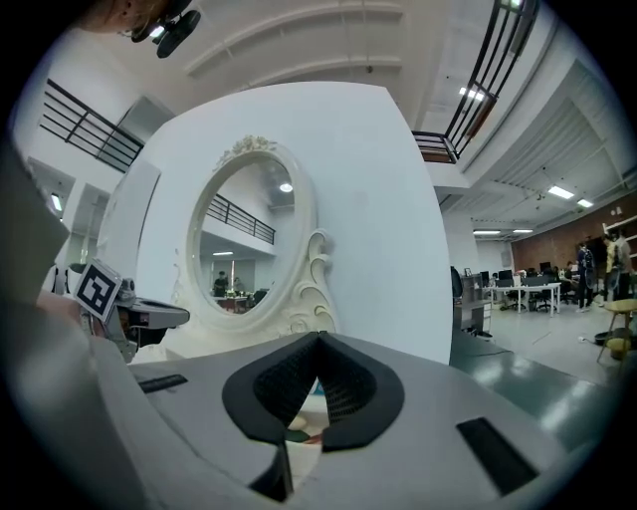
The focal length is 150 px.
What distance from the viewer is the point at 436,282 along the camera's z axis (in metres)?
0.336

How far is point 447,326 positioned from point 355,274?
0.295m

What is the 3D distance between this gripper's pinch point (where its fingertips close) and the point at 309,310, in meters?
0.244

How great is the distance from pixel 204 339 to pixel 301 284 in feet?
1.307

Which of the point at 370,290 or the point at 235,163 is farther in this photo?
the point at 235,163

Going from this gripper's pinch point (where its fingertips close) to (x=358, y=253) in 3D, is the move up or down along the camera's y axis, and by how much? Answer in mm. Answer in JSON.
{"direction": "up", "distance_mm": 56}

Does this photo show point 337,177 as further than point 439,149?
No

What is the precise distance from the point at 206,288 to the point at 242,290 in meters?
0.171

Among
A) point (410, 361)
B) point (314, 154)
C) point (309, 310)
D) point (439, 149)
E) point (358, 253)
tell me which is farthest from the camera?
point (439, 149)

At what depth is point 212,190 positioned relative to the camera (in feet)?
1.729

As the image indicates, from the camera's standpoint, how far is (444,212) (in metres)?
2.706

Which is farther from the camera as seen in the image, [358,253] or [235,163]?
[235,163]

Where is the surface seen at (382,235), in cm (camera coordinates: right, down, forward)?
(17.4, -5.1, 38.7)

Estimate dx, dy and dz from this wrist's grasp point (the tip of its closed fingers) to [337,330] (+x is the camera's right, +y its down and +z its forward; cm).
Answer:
(5.0, 11.6, 20.7)

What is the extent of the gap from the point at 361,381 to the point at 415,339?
1.235 feet

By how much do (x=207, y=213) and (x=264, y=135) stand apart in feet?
1.393

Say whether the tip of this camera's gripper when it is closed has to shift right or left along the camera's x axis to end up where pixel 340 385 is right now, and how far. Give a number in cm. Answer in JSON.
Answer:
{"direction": "right", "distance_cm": 2.1}

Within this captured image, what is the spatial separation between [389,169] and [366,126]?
240mm

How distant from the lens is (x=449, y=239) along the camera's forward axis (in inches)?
108.76

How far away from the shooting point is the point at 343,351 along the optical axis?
0.080 meters

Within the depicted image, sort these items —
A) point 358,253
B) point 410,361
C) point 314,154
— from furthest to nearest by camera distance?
point 314,154 > point 358,253 > point 410,361

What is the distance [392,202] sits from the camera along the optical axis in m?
0.399

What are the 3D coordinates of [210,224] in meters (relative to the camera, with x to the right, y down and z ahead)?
(-0.444, -0.123, 0.534)

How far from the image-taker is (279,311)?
13.69 inches

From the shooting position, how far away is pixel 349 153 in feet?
1.487

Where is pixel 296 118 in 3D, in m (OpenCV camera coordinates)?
(-0.102, -0.618, 0.538)

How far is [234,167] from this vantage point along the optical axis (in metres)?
0.522
